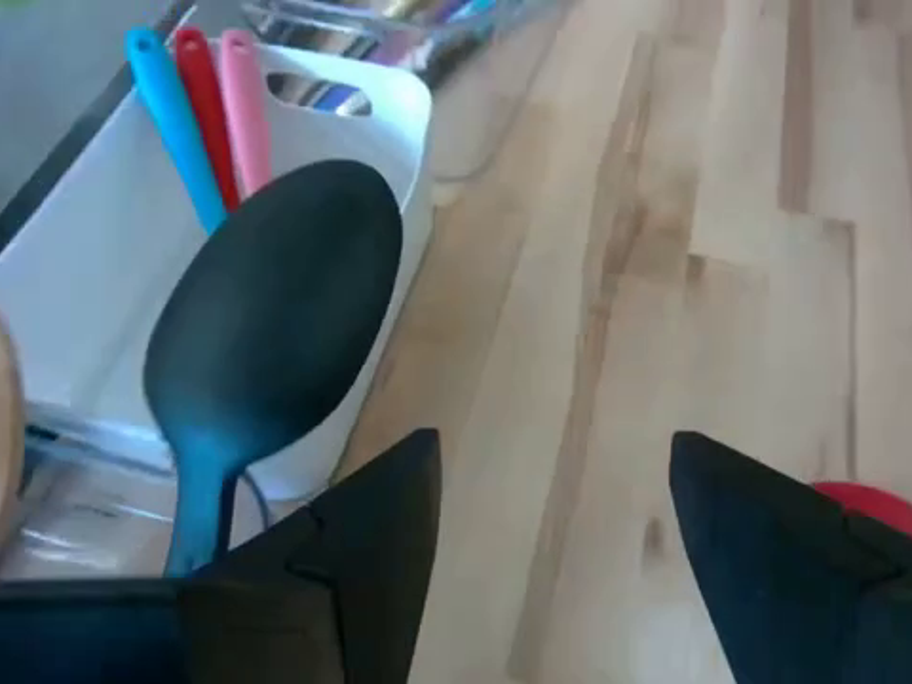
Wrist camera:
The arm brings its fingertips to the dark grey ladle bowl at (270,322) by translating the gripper 74mm to the left, 4mm up and 66mm forward.
